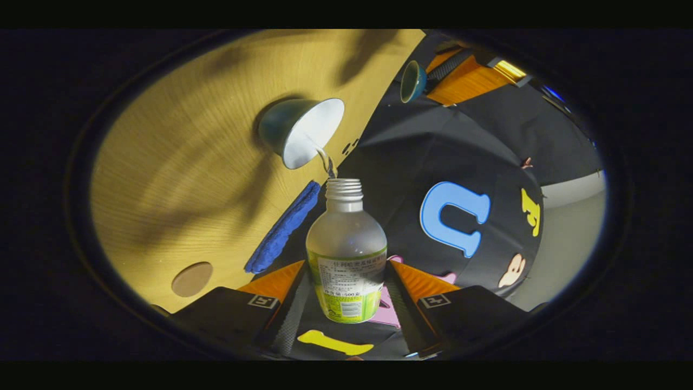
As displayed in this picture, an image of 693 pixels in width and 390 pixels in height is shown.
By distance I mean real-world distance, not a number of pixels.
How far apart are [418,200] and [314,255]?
524 millimetres

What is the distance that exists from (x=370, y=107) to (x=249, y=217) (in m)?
0.51

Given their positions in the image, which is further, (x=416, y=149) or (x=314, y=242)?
(x=416, y=149)

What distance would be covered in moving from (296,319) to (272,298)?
3.0 centimetres

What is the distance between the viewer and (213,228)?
0.14 meters

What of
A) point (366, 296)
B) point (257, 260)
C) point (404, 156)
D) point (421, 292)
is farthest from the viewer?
point (404, 156)

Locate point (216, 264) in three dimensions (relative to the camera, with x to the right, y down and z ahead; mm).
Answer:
(-204, 99, 172)

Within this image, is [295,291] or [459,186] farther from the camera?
[459,186]

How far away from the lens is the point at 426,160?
57.0cm

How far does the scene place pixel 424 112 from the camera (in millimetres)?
500

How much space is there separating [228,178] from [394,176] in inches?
22.91

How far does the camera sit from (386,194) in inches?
22.47

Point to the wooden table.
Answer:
[189,162]

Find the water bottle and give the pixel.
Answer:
[346,255]

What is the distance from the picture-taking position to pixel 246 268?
1.011 feet

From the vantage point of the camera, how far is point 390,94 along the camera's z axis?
0.51 meters

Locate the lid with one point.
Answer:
[412, 82]

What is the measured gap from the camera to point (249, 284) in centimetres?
8.7

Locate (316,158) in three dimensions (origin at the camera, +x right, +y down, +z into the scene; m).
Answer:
(-0.068, -0.126, 0.353)

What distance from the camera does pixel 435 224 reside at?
0.50 meters
